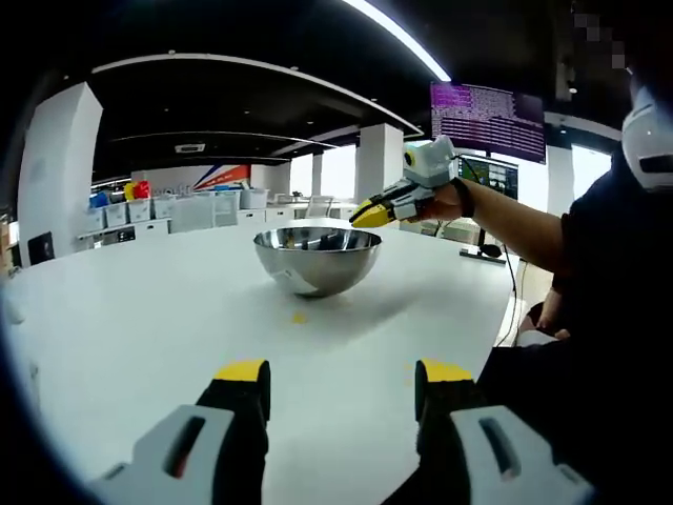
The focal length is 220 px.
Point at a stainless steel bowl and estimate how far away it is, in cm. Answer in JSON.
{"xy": [313, 262], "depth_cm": 26.4}
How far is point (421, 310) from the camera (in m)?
0.307
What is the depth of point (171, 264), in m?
0.442
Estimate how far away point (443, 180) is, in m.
0.309
